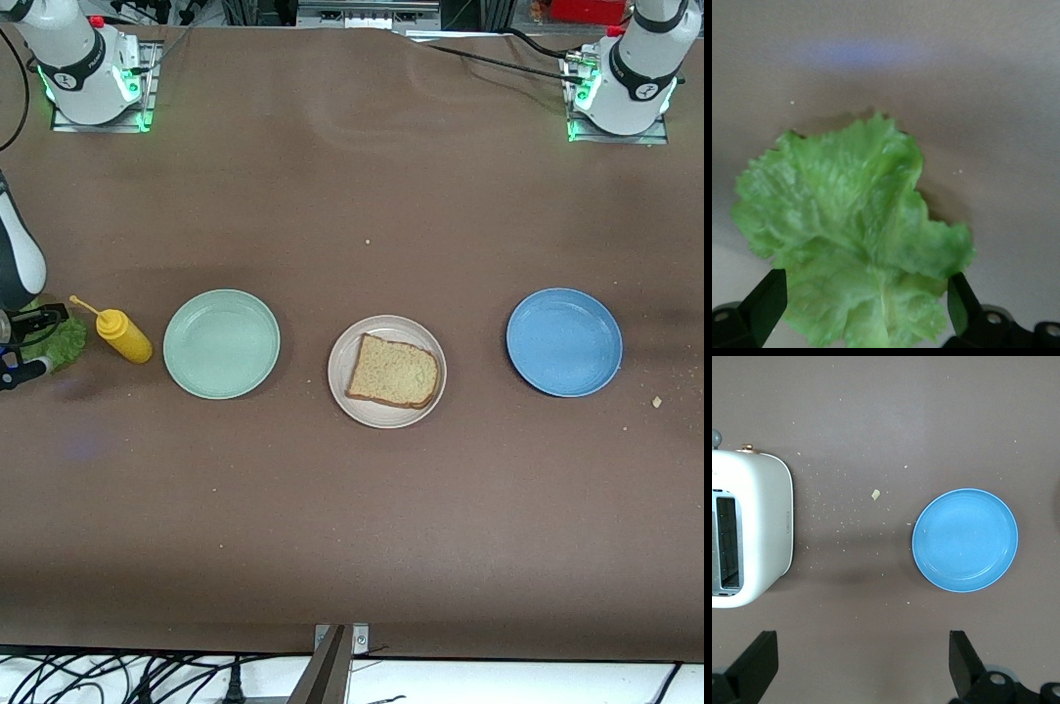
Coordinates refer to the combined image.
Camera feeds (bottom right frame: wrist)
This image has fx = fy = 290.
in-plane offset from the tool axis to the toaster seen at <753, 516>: Left: 0.16 meters and up: 0.06 meters.
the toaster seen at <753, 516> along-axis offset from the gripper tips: 0.23 meters.
